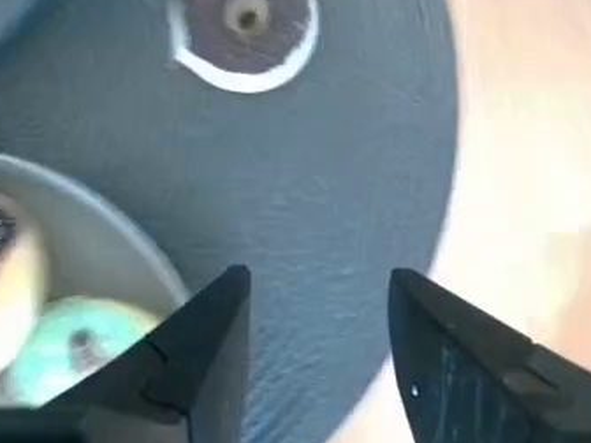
**Question:** What's the straight-line gap from fingertip to the dark brown mini donut seen at (245,16)? Answer in a sentence.
**Answer:** The gap from the gripper tips to the dark brown mini donut seen at (245,16) is around 13.3 cm.

